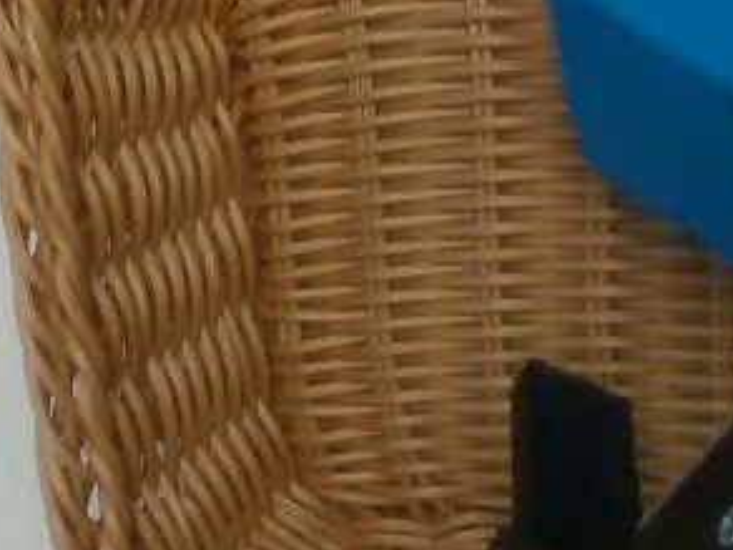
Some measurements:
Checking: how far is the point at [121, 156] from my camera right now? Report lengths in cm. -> Somewhere near 31.1cm.
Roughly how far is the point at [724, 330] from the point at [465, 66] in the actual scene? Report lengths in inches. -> 3.1in or so.
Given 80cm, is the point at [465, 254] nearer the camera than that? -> yes
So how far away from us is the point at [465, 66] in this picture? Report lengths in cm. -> 32.7cm.
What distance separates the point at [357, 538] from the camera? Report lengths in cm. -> The camera is 33.9cm from the point at [357, 538].
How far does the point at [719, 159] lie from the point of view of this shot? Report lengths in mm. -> 251mm.
